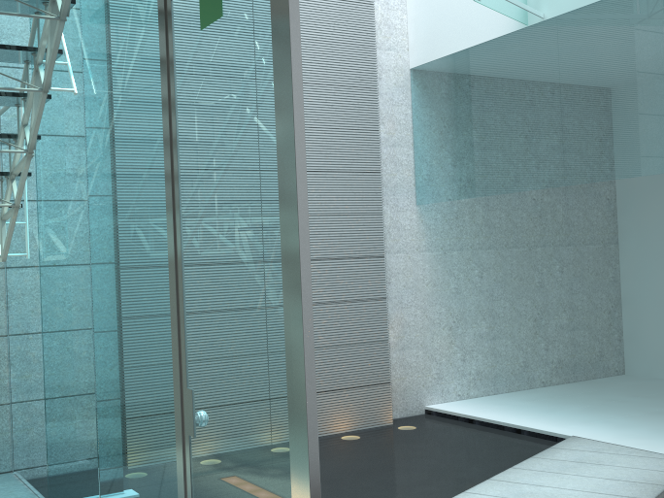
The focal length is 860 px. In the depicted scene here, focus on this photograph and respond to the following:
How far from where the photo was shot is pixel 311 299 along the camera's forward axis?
6.52 feet

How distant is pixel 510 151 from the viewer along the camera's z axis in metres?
5.81

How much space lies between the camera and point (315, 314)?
603 cm

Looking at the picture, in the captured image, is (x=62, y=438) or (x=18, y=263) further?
(x=18, y=263)

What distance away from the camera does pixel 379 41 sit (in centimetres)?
662

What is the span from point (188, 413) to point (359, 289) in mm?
3672

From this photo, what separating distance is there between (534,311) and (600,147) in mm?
2490

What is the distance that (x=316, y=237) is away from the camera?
19.9 feet

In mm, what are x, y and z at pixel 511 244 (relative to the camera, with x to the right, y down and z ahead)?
(1510, -41, 7239)

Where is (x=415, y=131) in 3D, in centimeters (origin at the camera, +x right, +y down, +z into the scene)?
(66, -92, 672)

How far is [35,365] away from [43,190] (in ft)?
3.09

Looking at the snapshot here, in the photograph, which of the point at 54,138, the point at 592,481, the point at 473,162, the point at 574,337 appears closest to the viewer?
the point at 54,138

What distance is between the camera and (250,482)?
7.41 ft

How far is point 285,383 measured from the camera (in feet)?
6.80

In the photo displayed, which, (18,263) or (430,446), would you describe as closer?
(18,263)

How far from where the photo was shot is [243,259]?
7.40 ft

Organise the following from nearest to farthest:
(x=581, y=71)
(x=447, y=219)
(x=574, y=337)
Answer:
(x=581, y=71), (x=447, y=219), (x=574, y=337)

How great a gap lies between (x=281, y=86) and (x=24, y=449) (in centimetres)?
352

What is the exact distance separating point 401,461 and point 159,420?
8.61 ft

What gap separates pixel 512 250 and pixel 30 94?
461 cm

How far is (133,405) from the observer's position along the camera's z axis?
310cm

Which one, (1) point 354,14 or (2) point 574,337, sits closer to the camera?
(1) point 354,14

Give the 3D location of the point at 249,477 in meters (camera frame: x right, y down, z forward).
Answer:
(-0.22, 0.60, 2.27)
